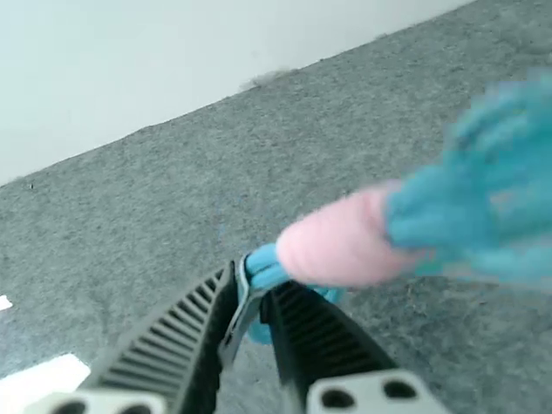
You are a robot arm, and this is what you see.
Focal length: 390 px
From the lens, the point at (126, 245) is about 356 millimetres away.
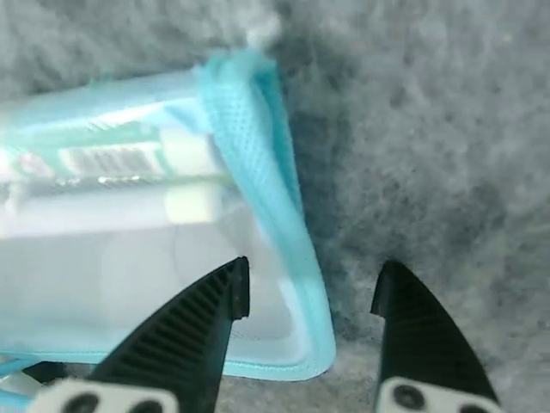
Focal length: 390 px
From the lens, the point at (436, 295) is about 120 millimetres away.
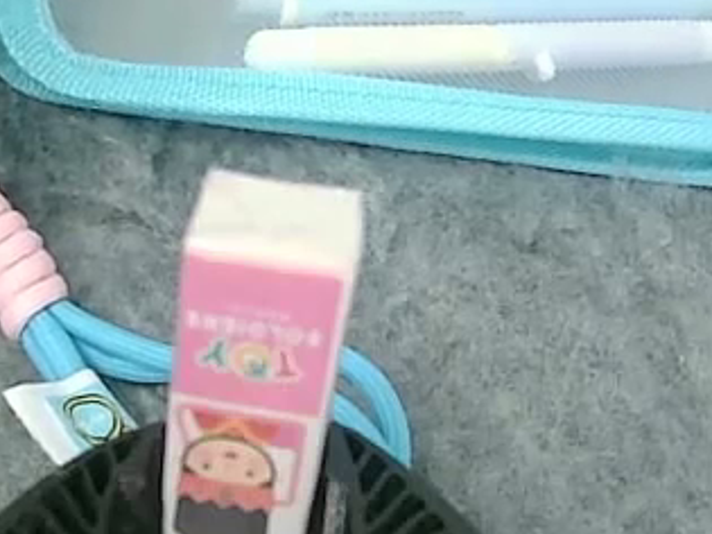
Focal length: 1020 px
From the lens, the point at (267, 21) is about 251 millimetres away.
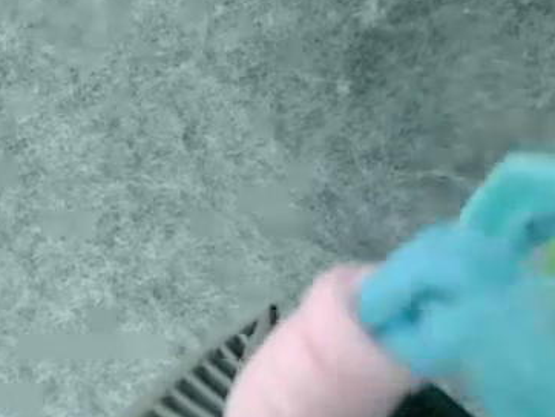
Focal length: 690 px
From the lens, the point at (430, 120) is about 220 millimetres away.
